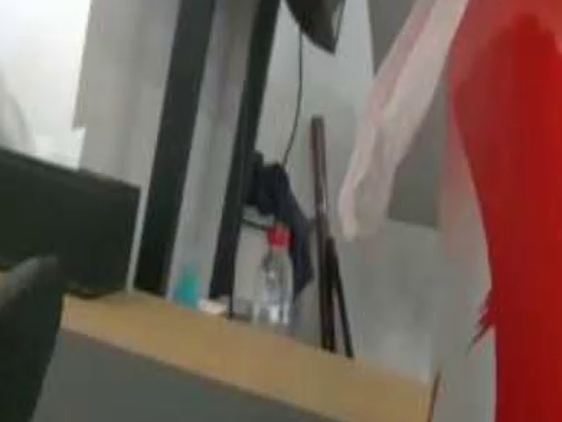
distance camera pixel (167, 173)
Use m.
1.007 metres.
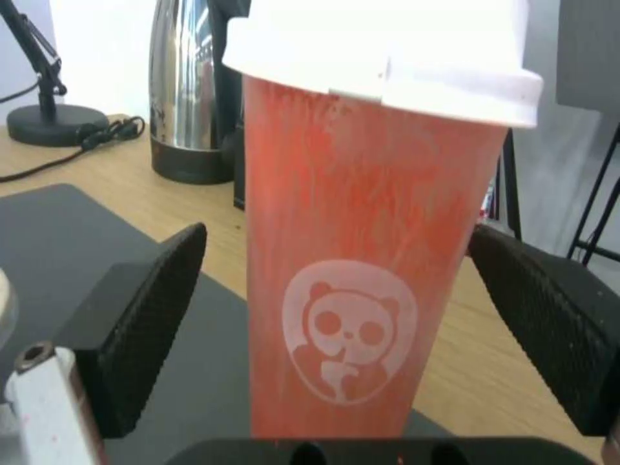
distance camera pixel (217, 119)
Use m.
0.498 metres.
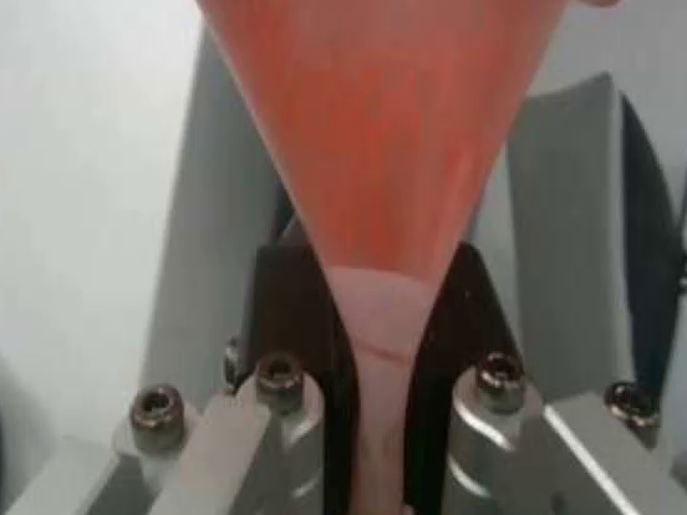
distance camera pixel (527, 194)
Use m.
1.584 metres.
